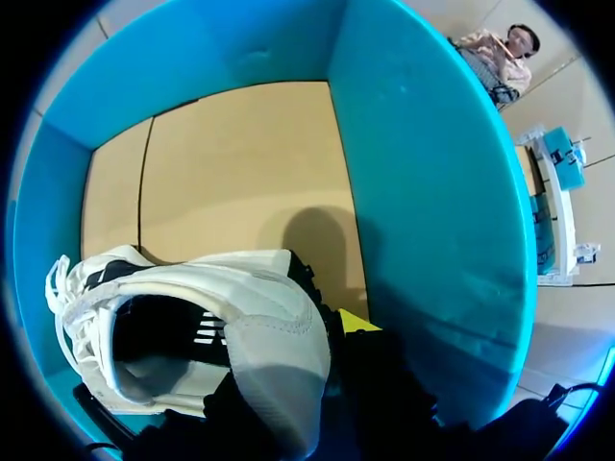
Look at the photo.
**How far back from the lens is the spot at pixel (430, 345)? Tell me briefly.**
Close to 3.1 in.

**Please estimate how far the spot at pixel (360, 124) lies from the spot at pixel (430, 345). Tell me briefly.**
~5.7 in

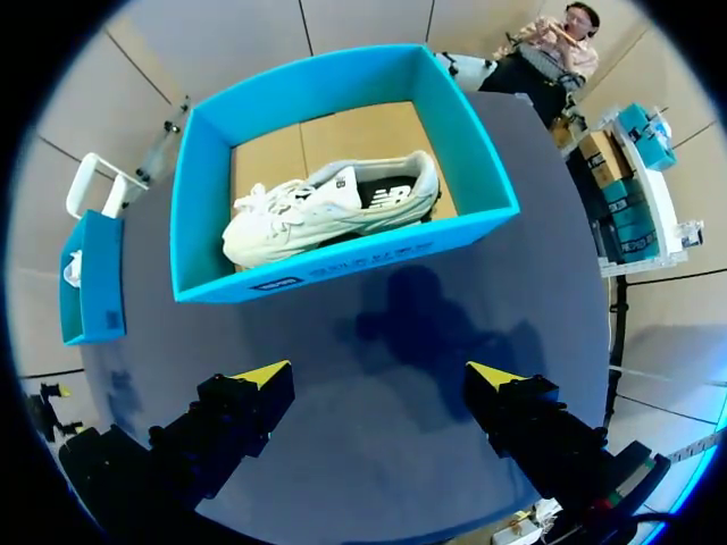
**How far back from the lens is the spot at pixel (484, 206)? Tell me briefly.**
Close to 10.2 in.

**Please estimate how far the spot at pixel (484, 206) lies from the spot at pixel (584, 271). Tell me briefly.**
~11.6 in

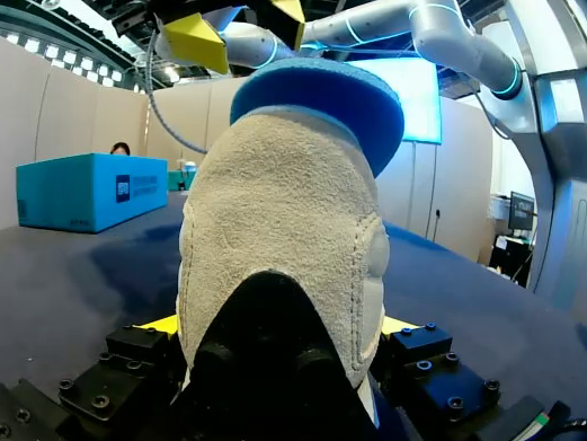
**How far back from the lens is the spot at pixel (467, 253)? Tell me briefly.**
Close to 86.2 in.

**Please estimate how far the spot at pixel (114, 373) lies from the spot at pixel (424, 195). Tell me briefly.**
~99.6 in

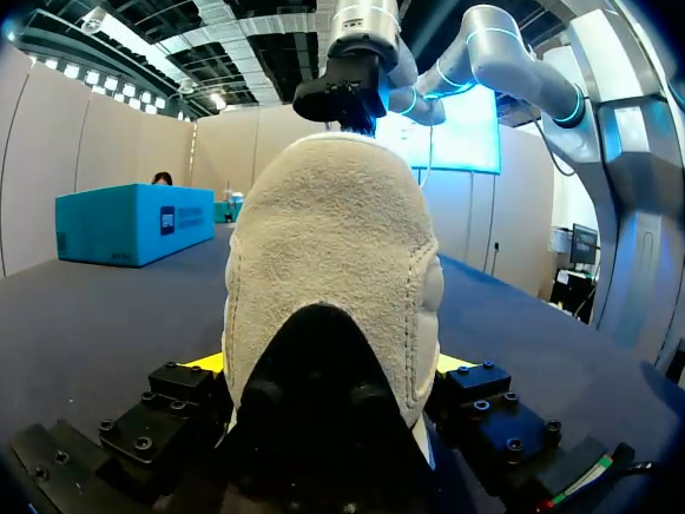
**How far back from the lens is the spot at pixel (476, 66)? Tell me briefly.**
Close to 11.6 in.

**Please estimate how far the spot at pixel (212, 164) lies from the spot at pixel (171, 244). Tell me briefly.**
~91.7 in

